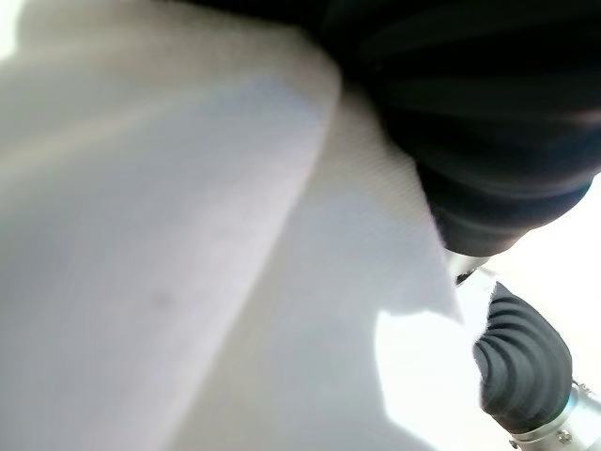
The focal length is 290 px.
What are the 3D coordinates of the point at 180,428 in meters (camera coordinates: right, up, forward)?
(-0.028, -0.041, 0.065)

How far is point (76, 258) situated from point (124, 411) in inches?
1.28

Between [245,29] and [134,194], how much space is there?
0.043 m

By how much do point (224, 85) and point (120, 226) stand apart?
3.8 centimetres

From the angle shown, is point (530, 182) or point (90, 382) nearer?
point (90, 382)

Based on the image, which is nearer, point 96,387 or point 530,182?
point 96,387

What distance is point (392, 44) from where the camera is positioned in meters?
0.049

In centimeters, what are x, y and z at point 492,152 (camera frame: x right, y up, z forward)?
(3.9, 1.9, 6.2)

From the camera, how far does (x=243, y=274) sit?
0.173 ft

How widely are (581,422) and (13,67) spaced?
0.966 feet

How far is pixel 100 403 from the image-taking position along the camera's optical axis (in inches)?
1.90

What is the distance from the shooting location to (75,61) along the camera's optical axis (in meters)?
0.079

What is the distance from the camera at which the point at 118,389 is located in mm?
46

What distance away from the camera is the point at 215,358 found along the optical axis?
0.162 ft

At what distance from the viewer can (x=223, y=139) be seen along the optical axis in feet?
0.186

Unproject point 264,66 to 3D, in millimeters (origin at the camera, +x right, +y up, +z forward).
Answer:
(-10, 39, 66)

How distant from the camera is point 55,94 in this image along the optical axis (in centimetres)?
5.4

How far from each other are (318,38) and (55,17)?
0.072m

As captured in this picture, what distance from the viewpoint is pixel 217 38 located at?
64mm
